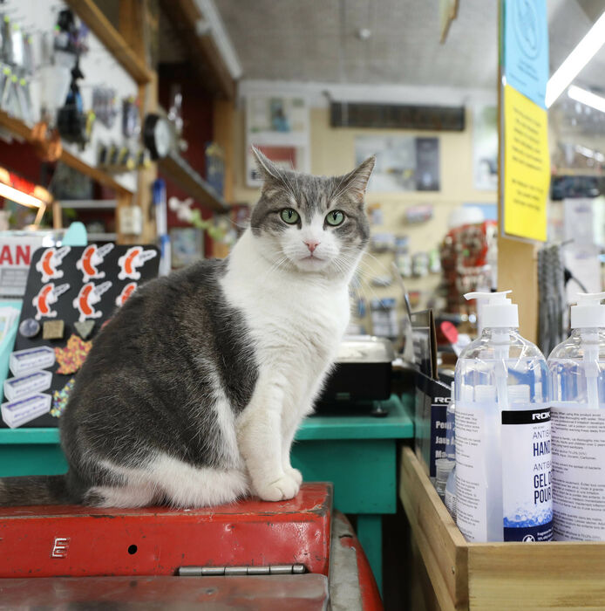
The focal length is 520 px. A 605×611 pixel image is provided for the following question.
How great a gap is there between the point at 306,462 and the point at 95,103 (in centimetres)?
243

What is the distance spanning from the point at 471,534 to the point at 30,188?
8.87 ft

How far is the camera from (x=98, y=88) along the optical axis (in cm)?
274

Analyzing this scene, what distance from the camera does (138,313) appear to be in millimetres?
913

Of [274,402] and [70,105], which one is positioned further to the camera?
[70,105]

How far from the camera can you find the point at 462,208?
4.01 metres

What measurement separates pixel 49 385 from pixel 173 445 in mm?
428

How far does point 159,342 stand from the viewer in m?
0.88

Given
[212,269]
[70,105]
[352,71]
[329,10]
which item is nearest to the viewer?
[212,269]

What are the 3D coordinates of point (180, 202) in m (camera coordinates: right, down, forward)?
(-1.18, -1.00, 5.04)

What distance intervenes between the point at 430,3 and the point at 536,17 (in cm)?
326

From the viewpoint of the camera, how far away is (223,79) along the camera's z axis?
4.96 m

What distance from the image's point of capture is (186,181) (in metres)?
4.30

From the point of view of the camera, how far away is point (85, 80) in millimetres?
2645

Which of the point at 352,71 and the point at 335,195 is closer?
the point at 335,195

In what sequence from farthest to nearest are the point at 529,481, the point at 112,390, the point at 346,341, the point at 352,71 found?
the point at 352,71 → the point at 346,341 → the point at 112,390 → the point at 529,481

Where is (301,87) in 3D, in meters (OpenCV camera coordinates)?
(-0.01, -2.34, 5.57)

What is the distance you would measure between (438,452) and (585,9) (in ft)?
3.89

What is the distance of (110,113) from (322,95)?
3.27 metres

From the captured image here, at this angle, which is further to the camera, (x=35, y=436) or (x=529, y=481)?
(x=35, y=436)

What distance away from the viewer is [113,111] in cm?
286

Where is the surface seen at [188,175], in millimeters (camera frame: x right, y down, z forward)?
(-880, -1008, 4004)

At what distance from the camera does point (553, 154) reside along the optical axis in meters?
1.63
